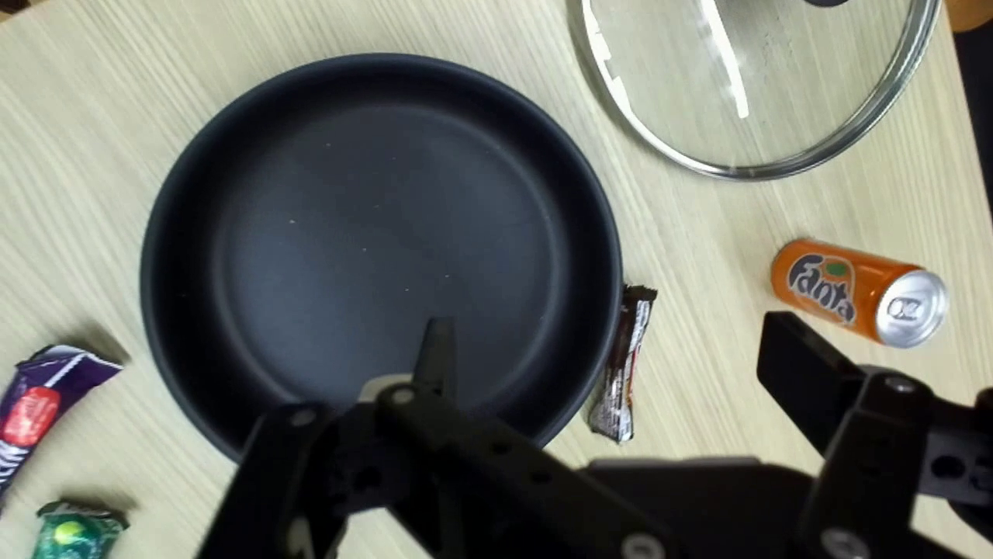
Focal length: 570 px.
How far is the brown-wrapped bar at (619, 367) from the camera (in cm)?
43.7
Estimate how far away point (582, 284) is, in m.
0.394
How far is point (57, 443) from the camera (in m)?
0.371
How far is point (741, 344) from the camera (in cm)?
46.7
